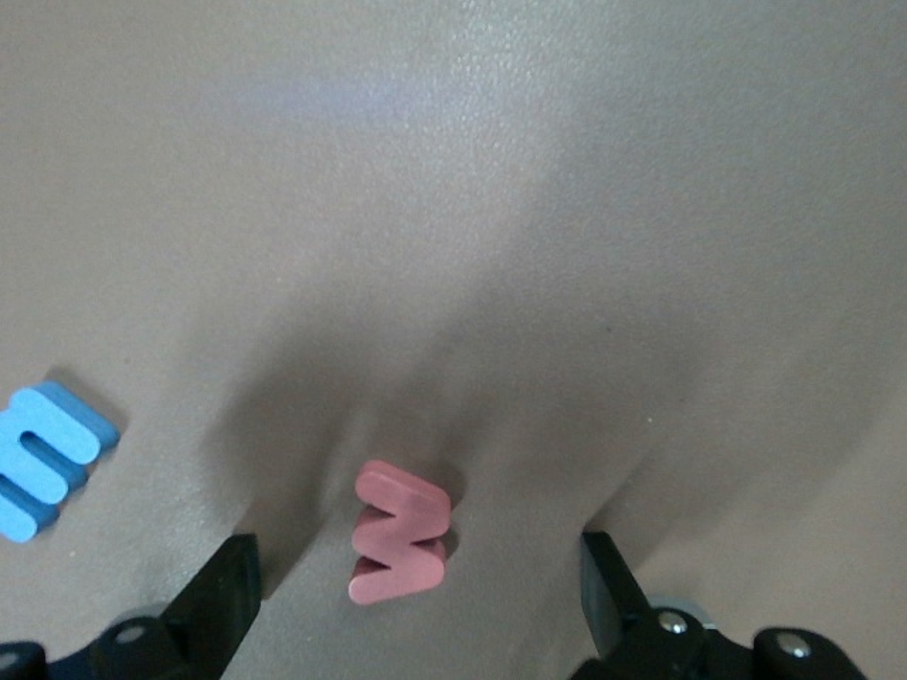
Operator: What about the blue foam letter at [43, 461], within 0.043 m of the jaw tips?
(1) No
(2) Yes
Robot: 1
